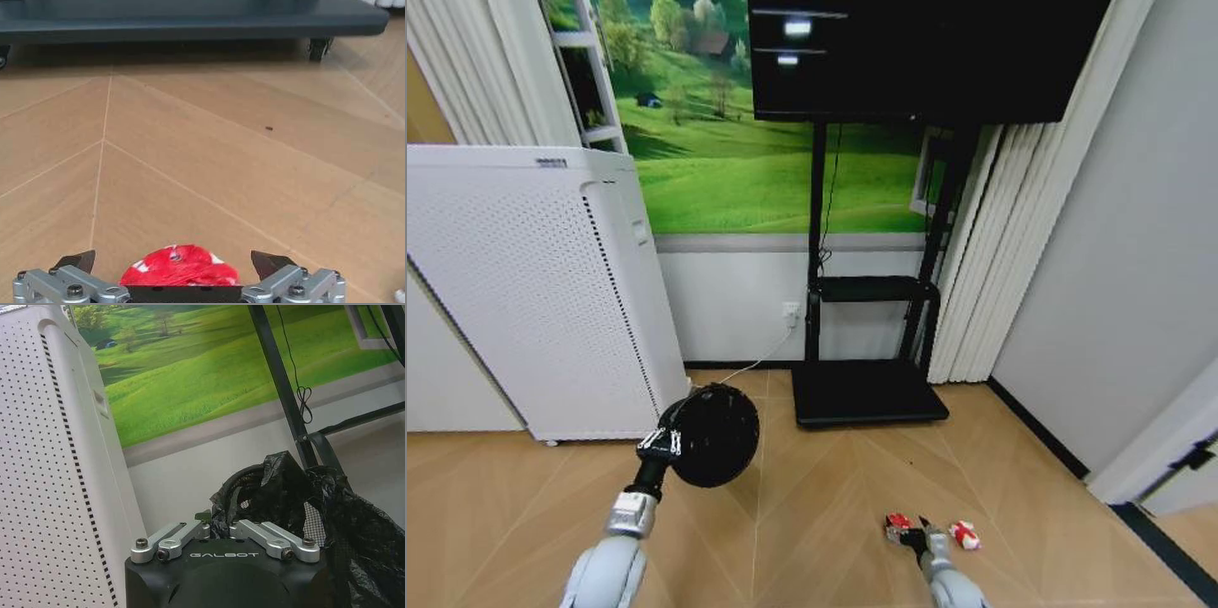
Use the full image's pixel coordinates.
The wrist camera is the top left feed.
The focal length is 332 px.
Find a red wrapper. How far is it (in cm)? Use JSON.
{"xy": [179, 267], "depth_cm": 24.0}
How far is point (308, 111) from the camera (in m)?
0.471
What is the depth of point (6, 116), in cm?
45.0
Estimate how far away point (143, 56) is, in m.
0.603
